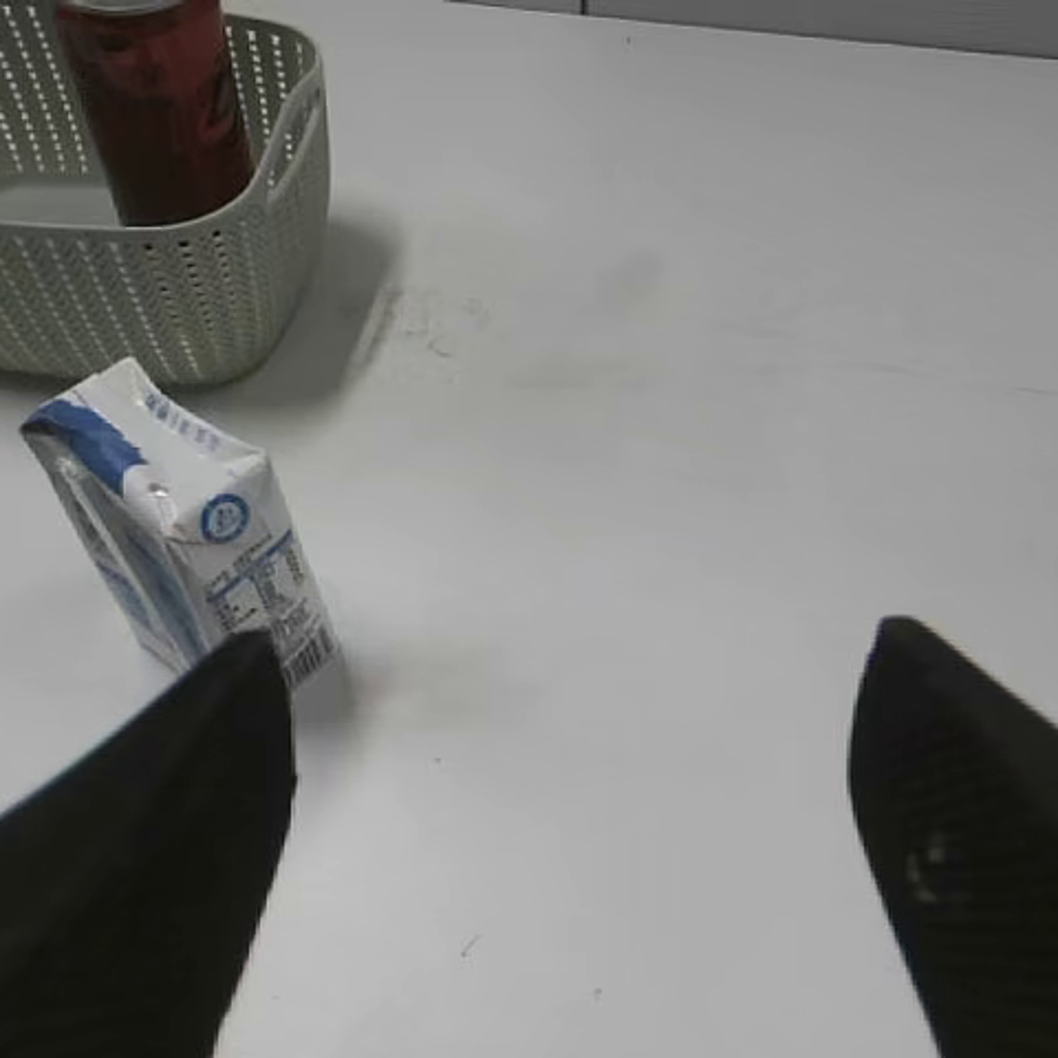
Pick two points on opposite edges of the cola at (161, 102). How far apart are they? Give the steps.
Actual size ≈ 5.3 cm
Edges: (87, 118), (236, 87)
Apparent size = √((236 - 87)² + (118 - 87)²) = 152 px
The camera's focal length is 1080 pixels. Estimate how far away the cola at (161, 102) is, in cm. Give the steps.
Distance = focal length × actual size / apparent size = 1080 × 5.3 / 152 = 37.7 cm
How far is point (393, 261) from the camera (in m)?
0.496
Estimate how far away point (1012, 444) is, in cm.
42.1
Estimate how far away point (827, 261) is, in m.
0.498
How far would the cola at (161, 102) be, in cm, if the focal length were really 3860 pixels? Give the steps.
Distance = focal length × actual size / apparent size = 3860 × 5.3 / 152 = 134.6 cm
